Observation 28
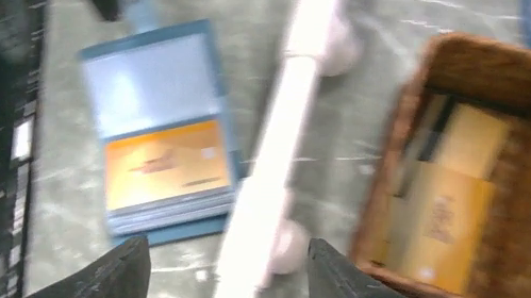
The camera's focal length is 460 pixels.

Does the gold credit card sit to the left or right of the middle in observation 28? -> left
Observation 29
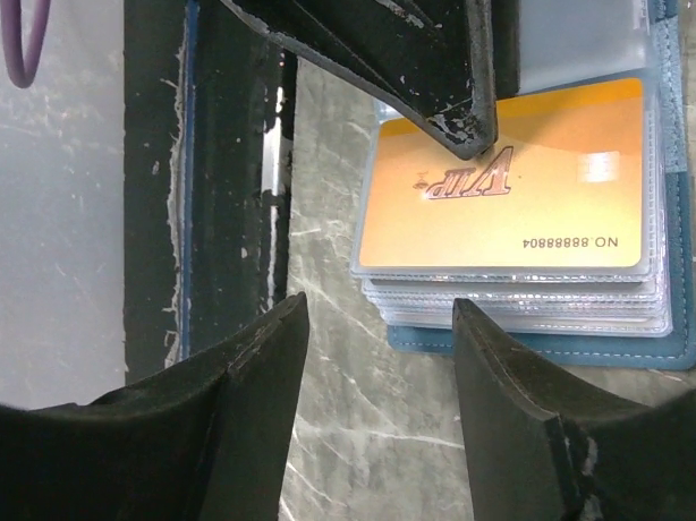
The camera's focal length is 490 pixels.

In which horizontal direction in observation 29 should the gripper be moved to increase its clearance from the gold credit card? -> left
